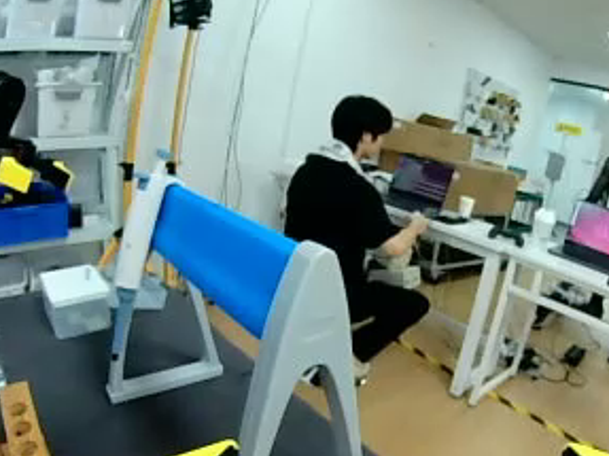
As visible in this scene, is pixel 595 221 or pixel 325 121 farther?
pixel 325 121

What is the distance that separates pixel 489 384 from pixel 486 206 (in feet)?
5.876

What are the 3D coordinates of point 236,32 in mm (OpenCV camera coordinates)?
(-467, -1212, 2594)

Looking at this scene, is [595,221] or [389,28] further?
[389,28]

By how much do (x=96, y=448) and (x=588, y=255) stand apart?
1.872 meters

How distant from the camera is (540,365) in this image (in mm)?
2144

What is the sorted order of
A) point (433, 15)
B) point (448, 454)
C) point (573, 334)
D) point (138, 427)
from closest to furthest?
1. point (138, 427)
2. point (448, 454)
3. point (573, 334)
4. point (433, 15)

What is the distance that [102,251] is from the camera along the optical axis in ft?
7.475

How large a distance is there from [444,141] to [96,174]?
2720 mm

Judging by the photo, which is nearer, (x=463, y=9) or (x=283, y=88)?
(x=283, y=88)

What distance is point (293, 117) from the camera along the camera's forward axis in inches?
120.43

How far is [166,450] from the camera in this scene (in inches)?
16.97

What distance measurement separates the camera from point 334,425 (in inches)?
13.41

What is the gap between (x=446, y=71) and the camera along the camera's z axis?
3.832 meters

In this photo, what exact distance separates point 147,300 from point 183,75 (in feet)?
5.293

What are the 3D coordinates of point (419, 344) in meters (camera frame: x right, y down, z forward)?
(0.617, 0.634, 2.323)

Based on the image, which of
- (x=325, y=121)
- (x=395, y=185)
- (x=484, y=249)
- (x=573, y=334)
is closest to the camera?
(x=484, y=249)

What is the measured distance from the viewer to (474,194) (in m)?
3.204

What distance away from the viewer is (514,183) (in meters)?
3.455

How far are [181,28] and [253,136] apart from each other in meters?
0.879

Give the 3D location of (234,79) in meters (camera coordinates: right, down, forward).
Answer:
(-0.465, -0.929, 2.691)

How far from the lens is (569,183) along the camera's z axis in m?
4.935

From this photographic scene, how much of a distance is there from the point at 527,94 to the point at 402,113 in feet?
7.256
